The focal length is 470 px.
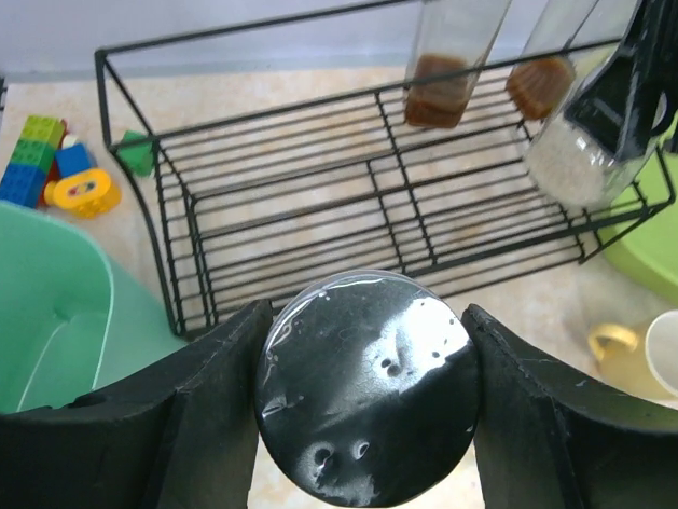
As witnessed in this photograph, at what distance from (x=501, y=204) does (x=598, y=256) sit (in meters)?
0.13

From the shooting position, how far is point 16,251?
36.1 cm

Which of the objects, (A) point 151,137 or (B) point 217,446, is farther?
(A) point 151,137

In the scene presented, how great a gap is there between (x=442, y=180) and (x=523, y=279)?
15.5cm

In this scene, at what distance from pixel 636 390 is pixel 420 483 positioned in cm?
43.9

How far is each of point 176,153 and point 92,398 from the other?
1.816 ft

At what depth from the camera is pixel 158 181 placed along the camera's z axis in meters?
0.48

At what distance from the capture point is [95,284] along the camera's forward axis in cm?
42.5

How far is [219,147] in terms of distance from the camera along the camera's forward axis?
589 millimetres

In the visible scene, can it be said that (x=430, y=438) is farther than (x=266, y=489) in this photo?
No

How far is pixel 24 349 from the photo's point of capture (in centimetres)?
48.2

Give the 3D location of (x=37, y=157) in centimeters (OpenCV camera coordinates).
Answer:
(-33.2, -10.6, 52.7)

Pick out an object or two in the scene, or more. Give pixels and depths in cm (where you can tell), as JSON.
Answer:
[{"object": "dark-lidded container", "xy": [362, 411], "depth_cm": 11.1}, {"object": "black wire rack", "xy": [374, 202]}]

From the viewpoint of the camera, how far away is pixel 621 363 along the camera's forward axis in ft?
1.46

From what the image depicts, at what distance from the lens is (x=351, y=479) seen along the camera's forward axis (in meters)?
0.11

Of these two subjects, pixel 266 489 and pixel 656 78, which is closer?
pixel 656 78

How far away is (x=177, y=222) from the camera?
553mm

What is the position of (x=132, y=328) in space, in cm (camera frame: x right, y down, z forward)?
(-12.3, 4.4, 28.4)
